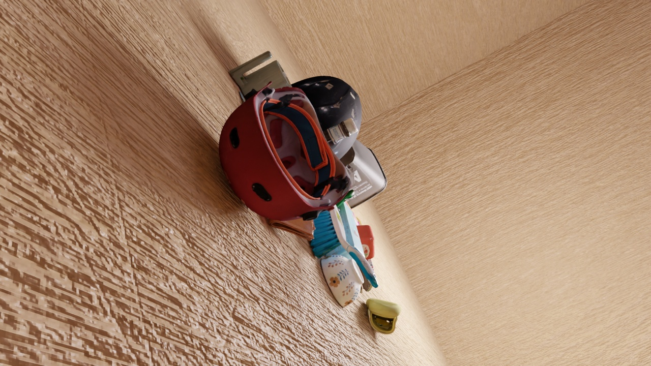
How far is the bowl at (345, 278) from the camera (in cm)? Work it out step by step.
Opposite edges: (324, 256), (348, 304)
Actual size: about 11.5 cm
Apparent size = sqrt((348 - 324)^2 + (304 - 256)^2) = 54 px
Focal length: about 470 px
Depth = focal length * actual size / apparent size = 470 * 11.5 / 54 = 100.1 cm
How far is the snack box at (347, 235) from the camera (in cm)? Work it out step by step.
Opposite edges: (342, 203), (364, 261)
Actual size: about 14.9 cm
Apparent size = sqrt((364 - 342)^2 + (261 - 203)^2) = 62 px
Depth = focal length * actual size / apparent size = 470 * 14.9 / 62 = 113.0 cm
